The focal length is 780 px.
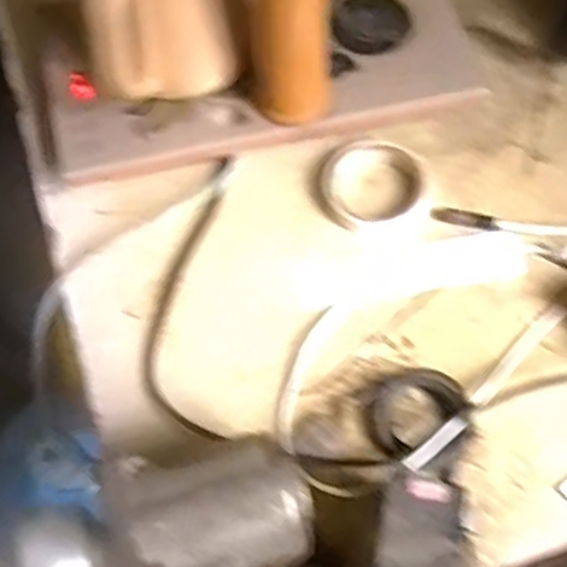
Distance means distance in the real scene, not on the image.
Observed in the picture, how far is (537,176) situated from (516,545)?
32.8cm

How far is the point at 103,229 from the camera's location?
69.3cm

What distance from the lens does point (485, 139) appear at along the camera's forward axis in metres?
0.717

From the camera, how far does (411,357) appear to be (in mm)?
620

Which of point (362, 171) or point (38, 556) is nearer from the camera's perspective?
point (38, 556)

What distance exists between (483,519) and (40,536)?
30.7 cm

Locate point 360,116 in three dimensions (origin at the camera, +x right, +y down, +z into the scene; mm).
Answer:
(67, -142, 689)

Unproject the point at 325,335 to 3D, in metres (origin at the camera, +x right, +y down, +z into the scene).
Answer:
(0.034, 0.043, 0.629)

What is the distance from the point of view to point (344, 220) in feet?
2.202

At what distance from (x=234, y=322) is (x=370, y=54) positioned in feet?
0.904

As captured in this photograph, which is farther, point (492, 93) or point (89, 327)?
point (492, 93)

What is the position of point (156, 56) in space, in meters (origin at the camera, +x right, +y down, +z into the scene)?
(-0.100, -0.178, 0.651)

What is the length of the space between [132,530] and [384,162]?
0.388 meters

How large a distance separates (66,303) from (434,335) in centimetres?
30.1

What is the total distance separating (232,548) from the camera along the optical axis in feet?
1.566

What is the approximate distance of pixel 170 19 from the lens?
63.7 centimetres

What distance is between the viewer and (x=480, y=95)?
27.41 inches

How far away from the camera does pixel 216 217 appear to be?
683mm

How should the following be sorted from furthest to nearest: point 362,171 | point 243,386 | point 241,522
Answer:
1. point 362,171
2. point 243,386
3. point 241,522

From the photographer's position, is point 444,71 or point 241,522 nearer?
point 241,522

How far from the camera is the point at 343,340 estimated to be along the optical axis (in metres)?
0.628

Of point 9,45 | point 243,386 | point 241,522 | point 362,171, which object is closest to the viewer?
point 241,522

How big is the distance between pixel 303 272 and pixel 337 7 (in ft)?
0.860
